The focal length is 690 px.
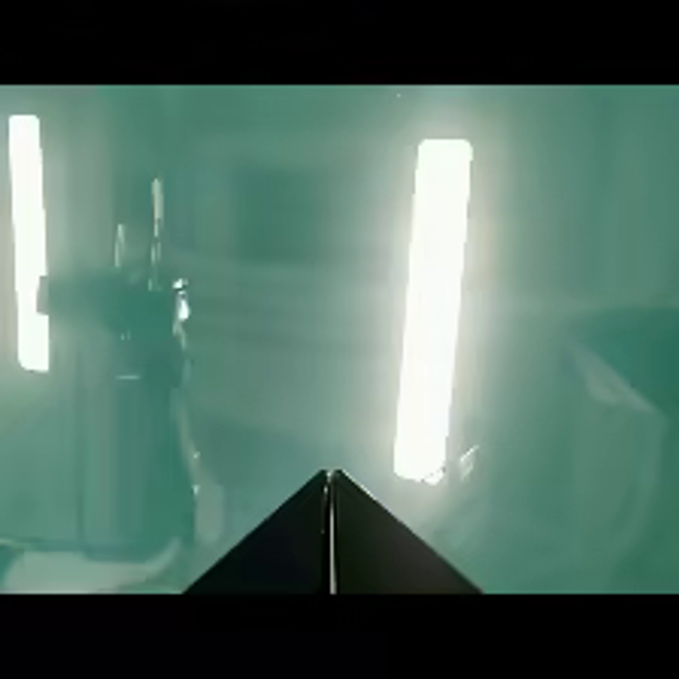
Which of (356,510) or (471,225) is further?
(471,225)

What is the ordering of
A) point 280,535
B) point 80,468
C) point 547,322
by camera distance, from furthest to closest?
1. point 80,468
2. point 547,322
3. point 280,535

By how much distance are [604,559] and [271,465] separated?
15.4cm

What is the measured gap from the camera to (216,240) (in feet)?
1.09

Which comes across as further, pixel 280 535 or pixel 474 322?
pixel 474 322

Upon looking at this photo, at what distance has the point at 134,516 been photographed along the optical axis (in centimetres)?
40.1

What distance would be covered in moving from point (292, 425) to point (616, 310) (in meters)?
0.15

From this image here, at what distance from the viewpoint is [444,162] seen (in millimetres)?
273

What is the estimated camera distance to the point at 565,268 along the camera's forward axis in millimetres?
261

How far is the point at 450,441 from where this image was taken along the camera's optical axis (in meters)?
0.30

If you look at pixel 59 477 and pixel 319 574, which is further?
pixel 59 477

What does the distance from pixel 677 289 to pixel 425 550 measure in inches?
7.03

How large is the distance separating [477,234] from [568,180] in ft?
0.12

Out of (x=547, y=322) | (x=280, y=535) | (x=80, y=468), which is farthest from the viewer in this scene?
(x=80, y=468)

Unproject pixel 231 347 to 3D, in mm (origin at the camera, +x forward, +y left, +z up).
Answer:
(342, 31, 15)

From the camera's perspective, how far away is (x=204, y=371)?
35.3cm

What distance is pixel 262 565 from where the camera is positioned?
0.12m

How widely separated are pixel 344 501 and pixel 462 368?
0.16m

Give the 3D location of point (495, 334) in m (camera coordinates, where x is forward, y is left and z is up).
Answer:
(0.278, -0.080, 0.017)

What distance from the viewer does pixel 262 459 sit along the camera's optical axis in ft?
1.14

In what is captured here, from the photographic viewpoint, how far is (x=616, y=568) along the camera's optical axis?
27.5 centimetres

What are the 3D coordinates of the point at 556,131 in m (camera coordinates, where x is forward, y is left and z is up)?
(0.251, -0.094, 0.089)
